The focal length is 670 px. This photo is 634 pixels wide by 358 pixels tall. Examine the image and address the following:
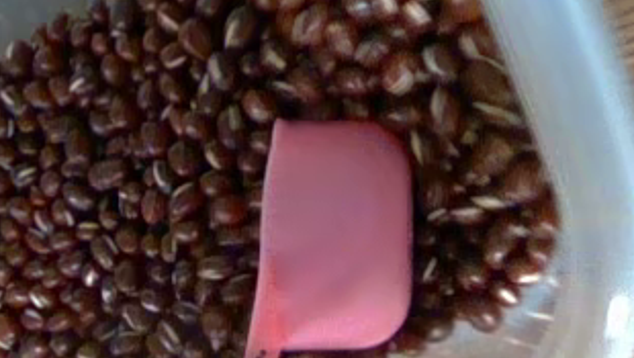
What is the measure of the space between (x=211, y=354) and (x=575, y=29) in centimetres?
9.2

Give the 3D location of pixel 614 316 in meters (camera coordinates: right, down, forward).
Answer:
(0.035, 0.016, 0.081)

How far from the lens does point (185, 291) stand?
0.13m

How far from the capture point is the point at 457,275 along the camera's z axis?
0.382 ft

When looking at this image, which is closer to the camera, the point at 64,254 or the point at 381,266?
the point at 381,266

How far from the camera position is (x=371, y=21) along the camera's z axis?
0.11 metres

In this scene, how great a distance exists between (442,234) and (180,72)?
0.195 ft

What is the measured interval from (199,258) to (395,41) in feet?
0.19

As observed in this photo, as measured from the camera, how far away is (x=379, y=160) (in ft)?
0.38

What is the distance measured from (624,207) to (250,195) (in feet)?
0.22

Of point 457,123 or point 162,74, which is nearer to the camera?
point 457,123

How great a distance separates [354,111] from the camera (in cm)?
11.7

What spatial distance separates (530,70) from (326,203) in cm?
4.2

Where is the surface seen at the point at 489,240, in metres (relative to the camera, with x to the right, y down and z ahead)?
(0.028, 0.010, 0.112)

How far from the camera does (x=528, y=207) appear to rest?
0.11 meters

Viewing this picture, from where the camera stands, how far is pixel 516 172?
0.11 metres

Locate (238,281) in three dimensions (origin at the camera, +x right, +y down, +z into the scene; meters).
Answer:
(-0.015, 0.020, 0.128)

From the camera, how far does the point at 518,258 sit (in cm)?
11.2

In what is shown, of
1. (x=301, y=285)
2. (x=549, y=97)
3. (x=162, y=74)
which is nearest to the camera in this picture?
(x=549, y=97)

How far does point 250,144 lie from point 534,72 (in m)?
0.06

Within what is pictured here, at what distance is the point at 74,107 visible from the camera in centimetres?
14.2

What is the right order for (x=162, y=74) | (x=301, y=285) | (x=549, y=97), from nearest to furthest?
(x=549, y=97) < (x=301, y=285) < (x=162, y=74)

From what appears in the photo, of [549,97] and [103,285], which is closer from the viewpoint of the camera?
[549,97]
